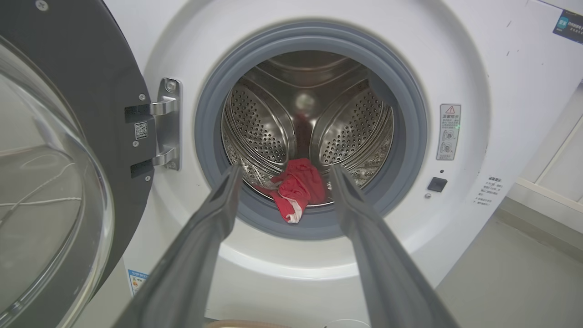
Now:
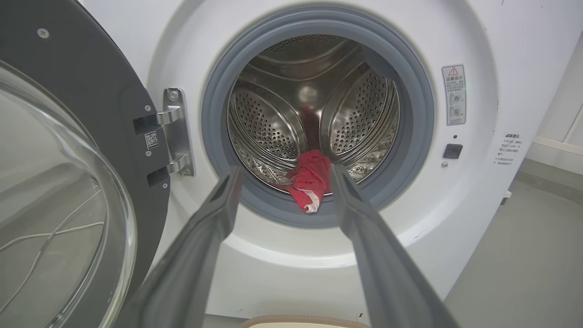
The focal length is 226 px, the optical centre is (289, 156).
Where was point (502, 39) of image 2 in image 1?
[501, 88]
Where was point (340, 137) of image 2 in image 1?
[329, 149]
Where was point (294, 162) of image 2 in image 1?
[281, 166]
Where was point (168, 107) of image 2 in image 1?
[163, 98]
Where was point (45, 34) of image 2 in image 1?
[44, 7]
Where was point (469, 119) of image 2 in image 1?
[458, 157]
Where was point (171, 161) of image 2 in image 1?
[158, 153]
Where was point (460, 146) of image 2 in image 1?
[444, 181]
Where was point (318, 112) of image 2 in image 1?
[312, 121]
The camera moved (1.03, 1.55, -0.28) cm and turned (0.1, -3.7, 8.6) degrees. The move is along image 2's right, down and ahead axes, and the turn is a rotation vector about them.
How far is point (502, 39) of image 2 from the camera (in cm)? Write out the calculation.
Same point in image 1: (501, 88)
Lens distortion: too large to triangulate
Estimated depth ≈ 25.0 cm
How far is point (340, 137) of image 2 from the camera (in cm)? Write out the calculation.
Same point in image 1: (329, 149)
Lens distortion: small
With the camera's turn undone = (329, 149) rotated by (-0.1, 3.7, -8.6) degrees = (343, 142)
Shift in y = 142 - 137 = 5 px, too small to triangulate
Estimated depth ≈ 75.9 cm
